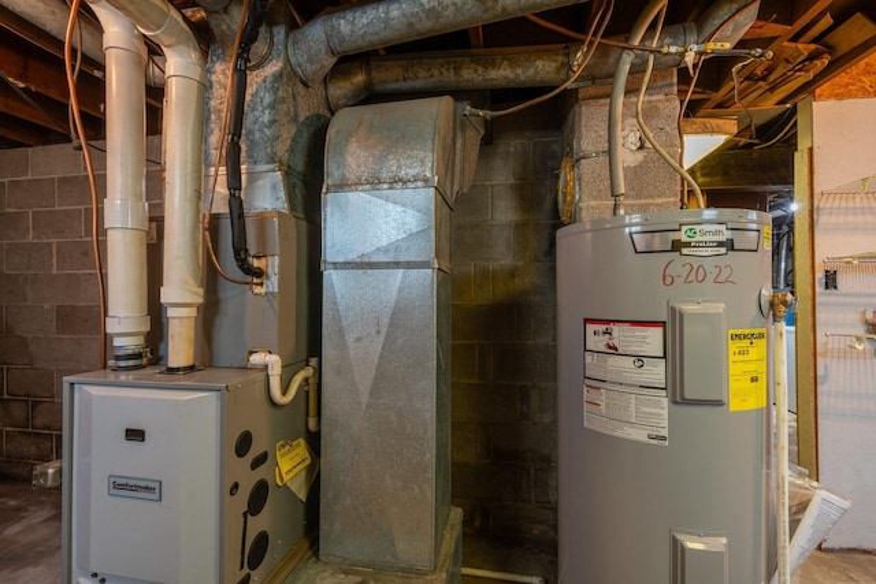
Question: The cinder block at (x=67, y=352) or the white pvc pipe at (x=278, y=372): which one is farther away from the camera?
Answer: The cinder block.

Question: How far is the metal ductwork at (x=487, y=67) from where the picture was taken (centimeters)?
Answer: Roughly 184.0 centimeters.

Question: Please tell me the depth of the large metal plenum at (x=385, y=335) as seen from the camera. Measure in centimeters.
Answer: Roughly 151.9 centimeters.

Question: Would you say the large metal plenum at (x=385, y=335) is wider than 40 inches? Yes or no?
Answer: No.

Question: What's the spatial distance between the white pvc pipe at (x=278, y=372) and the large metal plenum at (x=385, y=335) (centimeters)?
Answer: Roughly 33.7 centimeters.

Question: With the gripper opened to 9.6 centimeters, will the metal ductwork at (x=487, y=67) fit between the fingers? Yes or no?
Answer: No.

